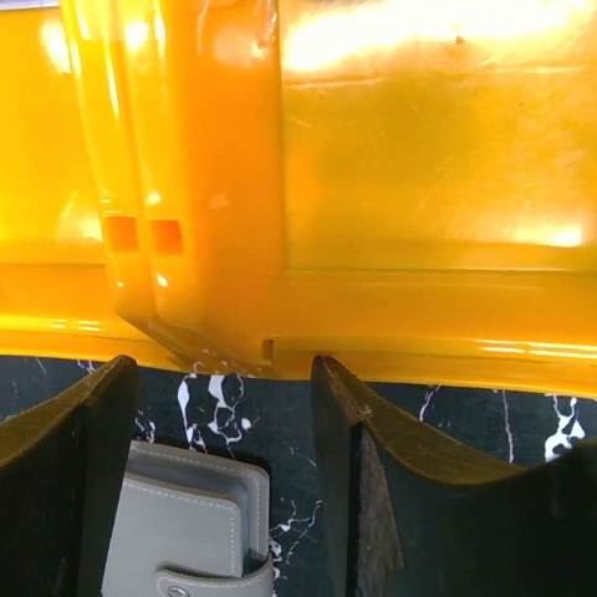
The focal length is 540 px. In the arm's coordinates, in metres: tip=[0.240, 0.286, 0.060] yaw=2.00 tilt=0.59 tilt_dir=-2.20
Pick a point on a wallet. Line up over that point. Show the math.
Wallet: at (190, 531)
Where the gripper would land: (220, 367)
Error right in the image ≈ -0.024 m
Error up in the image ≈ -0.091 m
Image right, in the arm's axes = (cos(yaw), sin(yaw)) = (cos(2.00), sin(2.00)) = (-0.416, 0.909)
Image up, in the arm's axes = (-sin(yaw), cos(yaw)) = (-0.909, -0.416)
Move = error right × image right + error up × image up = -0.024 × (-0.416, 0.909) + (-0.091) × (-0.909, -0.416) = (0.093, 0.016) m
Target = tip + move = (0.240, 0.286) + (0.093, 0.016) = (0.333, 0.302) m
Length of the move = √(0.093² + 0.016²) = 0.094 m
Lined up to begin with (within 0.02 m)? 0.094 ≥ 0.02, so no
